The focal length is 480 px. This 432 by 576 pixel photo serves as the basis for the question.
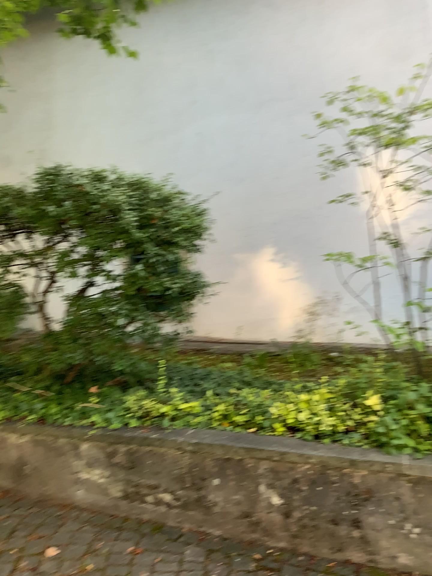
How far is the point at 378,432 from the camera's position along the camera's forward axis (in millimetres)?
2193

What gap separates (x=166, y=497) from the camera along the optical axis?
2.51 m

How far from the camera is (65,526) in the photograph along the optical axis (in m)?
2.33

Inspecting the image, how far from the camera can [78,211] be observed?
110 inches

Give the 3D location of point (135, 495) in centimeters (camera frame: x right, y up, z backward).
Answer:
(-43, -115, -259)

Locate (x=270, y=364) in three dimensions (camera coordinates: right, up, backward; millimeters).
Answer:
(410, -619, -3570)

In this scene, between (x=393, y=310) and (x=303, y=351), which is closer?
(x=303, y=351)

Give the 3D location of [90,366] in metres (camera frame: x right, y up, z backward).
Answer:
(-0.87, -0.59, -3.33)

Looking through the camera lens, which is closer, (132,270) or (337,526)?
(337,526)

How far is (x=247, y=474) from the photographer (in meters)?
2.34

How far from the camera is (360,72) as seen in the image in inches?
119

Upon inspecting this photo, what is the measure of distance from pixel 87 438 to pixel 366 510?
156cm

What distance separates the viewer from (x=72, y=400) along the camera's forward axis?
9.59 ft

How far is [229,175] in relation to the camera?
3.66 m

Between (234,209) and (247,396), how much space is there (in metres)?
1.53

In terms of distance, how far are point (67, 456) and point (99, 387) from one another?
49 centimetres

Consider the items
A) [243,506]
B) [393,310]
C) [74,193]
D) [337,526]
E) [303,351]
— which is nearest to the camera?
[337,526]

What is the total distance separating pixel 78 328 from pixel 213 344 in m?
1.35

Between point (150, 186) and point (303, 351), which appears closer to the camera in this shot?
point (150, 186)

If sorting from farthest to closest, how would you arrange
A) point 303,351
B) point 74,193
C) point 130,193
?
point 303,351
point 74,193
point 130,193

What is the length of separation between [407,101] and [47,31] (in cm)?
297

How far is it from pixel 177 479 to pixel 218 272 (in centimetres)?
128

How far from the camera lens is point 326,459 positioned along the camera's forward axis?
2176 millimetres
